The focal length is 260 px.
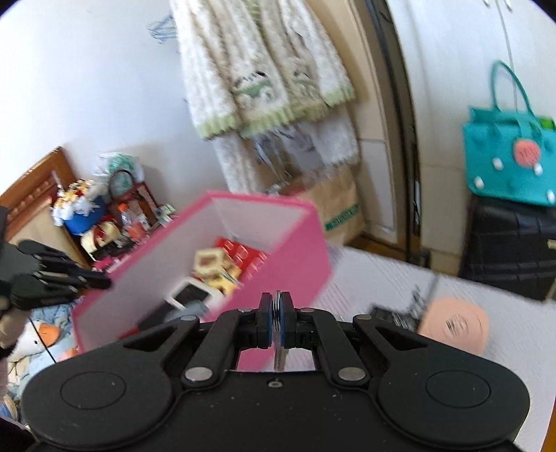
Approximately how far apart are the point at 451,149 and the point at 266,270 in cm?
79.5

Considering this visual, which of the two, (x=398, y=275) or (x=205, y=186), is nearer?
(x=398, y=275)

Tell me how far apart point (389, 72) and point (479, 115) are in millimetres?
297

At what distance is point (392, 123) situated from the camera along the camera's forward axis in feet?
3.019

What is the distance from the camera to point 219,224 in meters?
0.436

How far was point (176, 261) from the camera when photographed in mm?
386

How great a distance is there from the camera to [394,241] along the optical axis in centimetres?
121.0

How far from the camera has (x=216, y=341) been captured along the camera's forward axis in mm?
73

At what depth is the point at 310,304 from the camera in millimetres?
311

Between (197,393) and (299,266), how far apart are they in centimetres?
22.7

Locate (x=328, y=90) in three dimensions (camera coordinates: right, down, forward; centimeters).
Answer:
(19.0, -53.0, 78.4)

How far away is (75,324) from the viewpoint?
0.250 metres

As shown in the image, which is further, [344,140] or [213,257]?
[344,140]

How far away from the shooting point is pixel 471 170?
513mm

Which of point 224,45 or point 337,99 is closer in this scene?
point 224,45

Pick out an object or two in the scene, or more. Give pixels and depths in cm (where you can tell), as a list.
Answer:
- teal bag [507,163]
- key ring [277,313]
- white patterned tablecloth [382,278]: 30.6 cm
- black battery [393,315]: 25.4 cm
- black suitcase [504,257]
- peach round case [452,323]: 19.7 cm

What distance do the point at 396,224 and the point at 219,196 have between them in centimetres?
102.2

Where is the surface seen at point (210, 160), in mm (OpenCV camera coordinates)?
(-355, -454, 1373)
